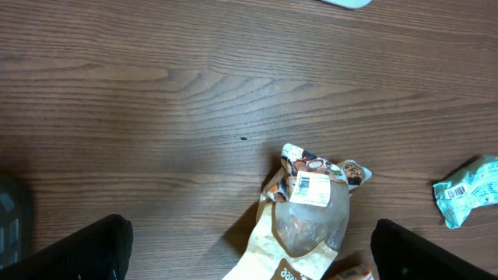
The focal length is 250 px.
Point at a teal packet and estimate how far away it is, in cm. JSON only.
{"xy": [468, 191], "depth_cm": 37.7}
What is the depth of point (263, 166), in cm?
33.0
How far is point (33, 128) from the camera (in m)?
0.27
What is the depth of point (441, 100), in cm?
39.1
